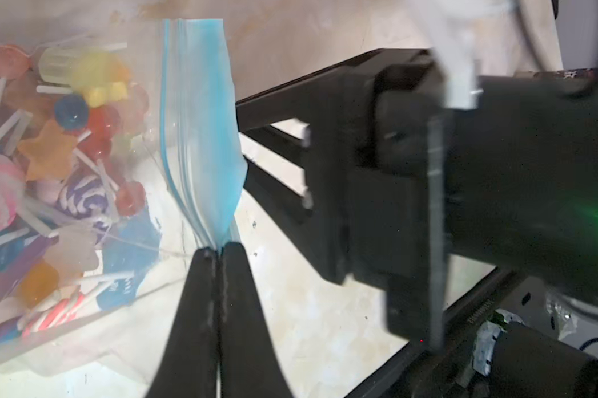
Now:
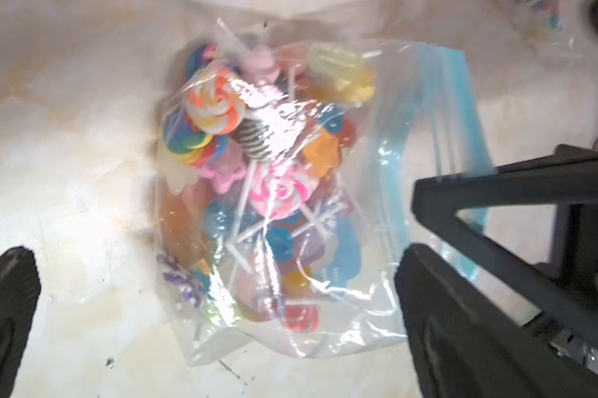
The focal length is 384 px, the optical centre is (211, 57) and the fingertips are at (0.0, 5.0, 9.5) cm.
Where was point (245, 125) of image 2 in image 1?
out of view
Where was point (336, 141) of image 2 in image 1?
[71, 136]
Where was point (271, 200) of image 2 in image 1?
out of view
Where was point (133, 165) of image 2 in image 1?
out of view
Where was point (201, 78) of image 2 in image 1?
out of view
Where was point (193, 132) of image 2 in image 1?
out of view
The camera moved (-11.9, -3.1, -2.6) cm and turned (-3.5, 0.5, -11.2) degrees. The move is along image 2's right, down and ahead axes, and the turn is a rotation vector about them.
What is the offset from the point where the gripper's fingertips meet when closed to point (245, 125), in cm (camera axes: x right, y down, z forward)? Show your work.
Match in image 1: out of view, so can't triangulate
Estimated depth ~ 16.0 cm
Right of the camera = (x - centre x) * depth / focal length = (245 - 211) * 16.0 / 384 = 1.4 cm
Down from the camera = (y - centre y) * depth / focal length = (125 - 57) * 16.0 / 384 = 2.8 cm
From the fingertips = (right, down, depth) - fingertips = (1.4, 2.8, 16.0) - (0.0, 5.0, 9.5) = (1.4, -2.2, 6.5) cm
Between the fingers? no
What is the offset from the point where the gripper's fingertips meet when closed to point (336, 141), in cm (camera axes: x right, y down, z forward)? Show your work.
Match in image 1: (71, 136)
Lens distortion: small
Corrected for the turn = (71, 136) rotated by (3.5, -0.5, 11.2) degrees = (58, 83)
Disparity in x = 58 - 336 = -278 px
Pixels from centre = 58 - 211 = -153 px
Depth = (focal length * move right - pixels from centre * move ahead) / disparity = (384 * (-11.9) - (-153) * (-2.6)) / (-278) = (-4569.6 - 397.8) / (-278) = -4967.4 / (-278) = 17.9 cm
Right of the camera ~ 5.8 cm
Down from the camera ~ 3.7 cm
From the fingertips = (right, down, depth) - fingertips = (5.8, 3.7, 17.9) - (0.0, 5.0, 9.5) = (5.8, -1.3, 8.4) cm
Between the fingers? no
